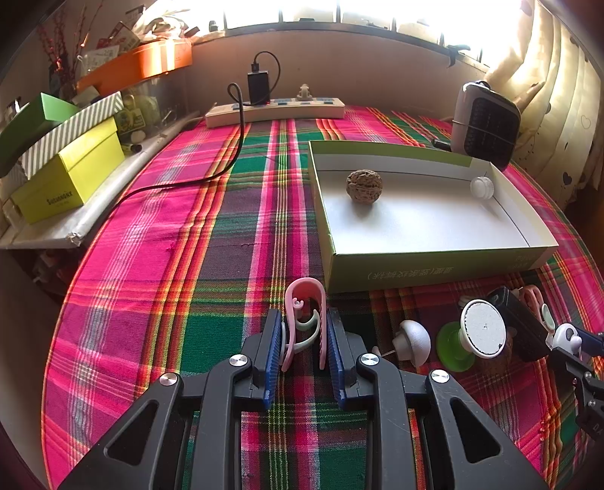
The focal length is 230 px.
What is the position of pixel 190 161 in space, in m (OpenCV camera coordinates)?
(-0.144, -0.123, 0.259)

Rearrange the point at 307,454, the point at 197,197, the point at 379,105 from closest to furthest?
the point at 307,454
the point at 197,197
the point at 379,105

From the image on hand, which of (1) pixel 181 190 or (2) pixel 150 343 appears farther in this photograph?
(1) pixel 181 190

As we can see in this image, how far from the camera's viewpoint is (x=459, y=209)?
0.193 meters

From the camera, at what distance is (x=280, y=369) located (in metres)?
0.110

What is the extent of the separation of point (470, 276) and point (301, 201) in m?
0.150

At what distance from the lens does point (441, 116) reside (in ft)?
1.534

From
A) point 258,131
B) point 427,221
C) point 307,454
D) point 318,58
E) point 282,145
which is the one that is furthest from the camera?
point 318,58

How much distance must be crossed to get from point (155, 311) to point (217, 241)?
0.231 ft

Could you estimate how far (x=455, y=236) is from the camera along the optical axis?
6.65 inches

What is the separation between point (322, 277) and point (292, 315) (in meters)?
0.043

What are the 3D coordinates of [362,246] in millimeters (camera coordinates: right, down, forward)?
(43, -7, 161)

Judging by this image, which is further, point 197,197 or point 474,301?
point 197,197

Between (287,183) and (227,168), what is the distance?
64 mm

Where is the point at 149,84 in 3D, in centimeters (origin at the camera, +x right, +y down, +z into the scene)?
(-30.4, -34.4, 29.2)

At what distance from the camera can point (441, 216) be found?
18.4 cm

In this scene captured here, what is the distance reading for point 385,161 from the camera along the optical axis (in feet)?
0.720

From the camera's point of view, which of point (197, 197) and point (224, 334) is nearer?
point (224, 334)

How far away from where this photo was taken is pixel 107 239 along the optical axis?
6.82 inches

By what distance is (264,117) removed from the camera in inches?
13.86

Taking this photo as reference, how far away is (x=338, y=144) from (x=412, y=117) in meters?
0.374

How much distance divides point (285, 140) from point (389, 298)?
250 millimetres

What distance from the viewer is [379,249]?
0.522ft
